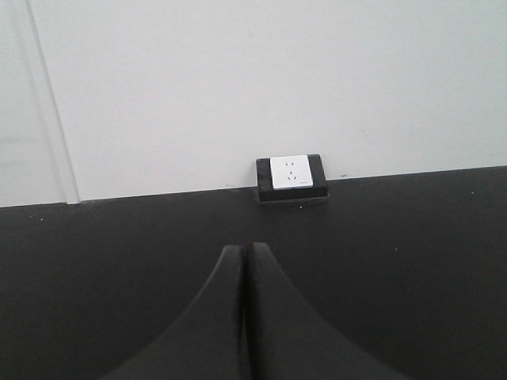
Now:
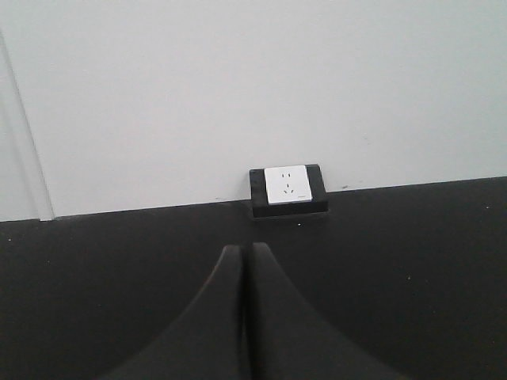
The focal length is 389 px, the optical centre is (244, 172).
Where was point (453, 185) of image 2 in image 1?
[444, 174]
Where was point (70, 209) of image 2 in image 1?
[94, 194]
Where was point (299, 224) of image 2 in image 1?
[300, 207]
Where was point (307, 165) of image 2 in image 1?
[309, 155]
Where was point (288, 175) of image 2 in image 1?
[292, 163]
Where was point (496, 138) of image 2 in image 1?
[484, 131]
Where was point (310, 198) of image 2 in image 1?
[311, 184]
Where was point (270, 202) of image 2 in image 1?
[275, 187]
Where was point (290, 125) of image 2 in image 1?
[293, 118]
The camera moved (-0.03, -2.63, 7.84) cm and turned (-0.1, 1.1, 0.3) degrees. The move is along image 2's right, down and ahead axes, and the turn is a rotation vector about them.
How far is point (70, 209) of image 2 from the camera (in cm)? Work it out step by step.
Match in image 1: (94, 194)
Lens distortion: small
Corrected for the turn = (94, 194) rotated by (0.1, -1.1, -0.3) degrees = (85, 194)
Disparity in x = 85 - 70 = 15 px
Pixels from centre = 85 - 244 = -159 px
Depth = (focal length * move right - pixels from centre * move ahead) / disparity = (389 * (-0.03) - (-159) * 7.84) / 15 = (-11.67 - (-1246.56)) / 15 = 1234.89 / 15 = 82.3 cm
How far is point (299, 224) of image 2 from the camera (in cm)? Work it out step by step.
Match in image 1: (300, 207)
Lens distortion: small
Corrected for the turn = (300, 207) rotated by (0.1, -1.1, -0.3) degrees = (293, 206)
Disparity in y = 206 - 224 = -18 px
Pixels from centre = 206 - 172 = 34 px
Depth = (focal length * move down - pixels from centre * move ahead) / disparity = (389 * (-2.63) - 34 * 7.84) / (-18) = (-1023.07 - 266.56) / (-18) = -1289.63 / (-18) = 71.6 cm
